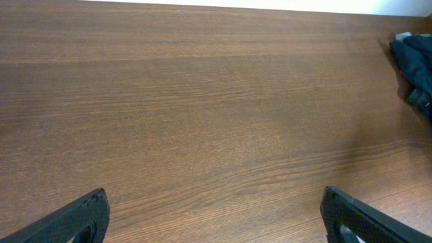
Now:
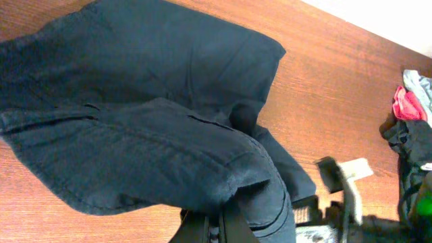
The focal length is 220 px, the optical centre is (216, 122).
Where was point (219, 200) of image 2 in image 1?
on the gripper
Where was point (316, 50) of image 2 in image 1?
[301, 46]
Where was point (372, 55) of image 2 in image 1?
[357, 32]
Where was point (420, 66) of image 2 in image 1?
[410, 27]
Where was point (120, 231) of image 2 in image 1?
out of view
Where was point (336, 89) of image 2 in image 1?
[336, 75]
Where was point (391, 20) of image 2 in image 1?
out of view
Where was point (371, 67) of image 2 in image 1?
[362, 43]
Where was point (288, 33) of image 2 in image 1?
[268, 41]
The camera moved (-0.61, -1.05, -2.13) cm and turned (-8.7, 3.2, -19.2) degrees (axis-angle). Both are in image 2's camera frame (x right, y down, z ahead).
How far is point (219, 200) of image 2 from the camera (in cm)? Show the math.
Same point in image 1: it moves with the camera, so can't triangulate
Depth ≈ 7.8 cm
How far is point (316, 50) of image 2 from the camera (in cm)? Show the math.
Same point in image 1: (301, 46)
Lens distortion: small
With the camera's turn undone = (301, 46) rotated by (8.7, -3.2, 19.2) degrees = (318, 41)
Parallax in y = 41 − 50 = -9 px, too small to triangulate
Depth ≈ 53.9 cm
